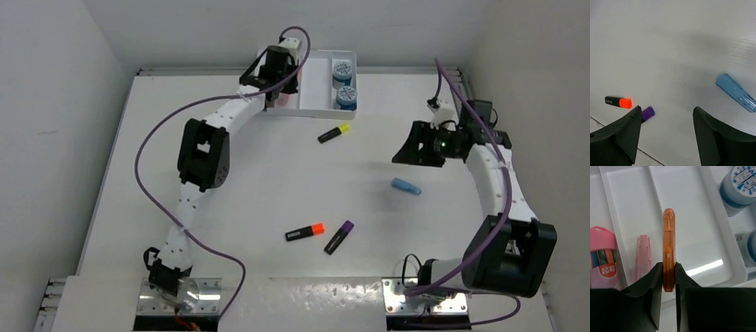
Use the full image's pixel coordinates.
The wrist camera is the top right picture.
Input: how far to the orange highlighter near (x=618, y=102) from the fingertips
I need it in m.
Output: 0.293
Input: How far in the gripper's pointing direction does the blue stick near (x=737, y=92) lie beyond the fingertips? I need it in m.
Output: 0.073
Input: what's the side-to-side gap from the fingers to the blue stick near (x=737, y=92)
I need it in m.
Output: right by 0.120
